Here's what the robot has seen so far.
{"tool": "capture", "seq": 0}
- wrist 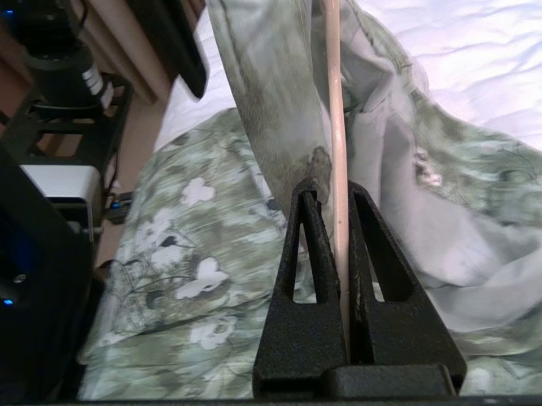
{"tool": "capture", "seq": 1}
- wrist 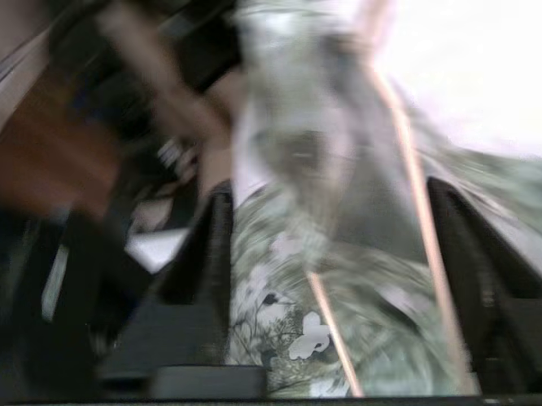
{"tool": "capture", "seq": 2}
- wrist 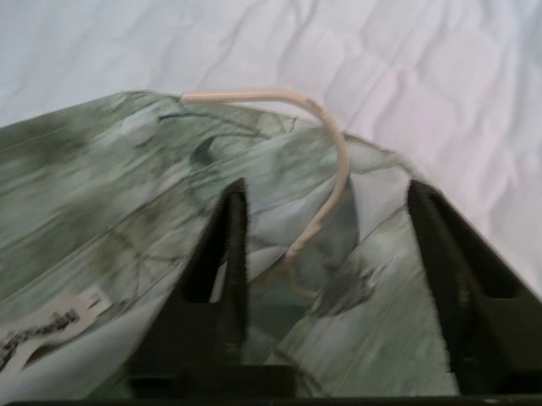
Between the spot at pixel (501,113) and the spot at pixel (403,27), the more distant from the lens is the spot at pixel (403,27).
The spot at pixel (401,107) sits 305 mm from the camera.
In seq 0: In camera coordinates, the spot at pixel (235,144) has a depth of 453 mm.
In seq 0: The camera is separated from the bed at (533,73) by 355 mm.
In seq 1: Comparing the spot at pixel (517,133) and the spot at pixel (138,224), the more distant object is the spot at pixel (138,224).
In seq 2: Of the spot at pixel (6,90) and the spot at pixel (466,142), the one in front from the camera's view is the spot at pixel (466,142).
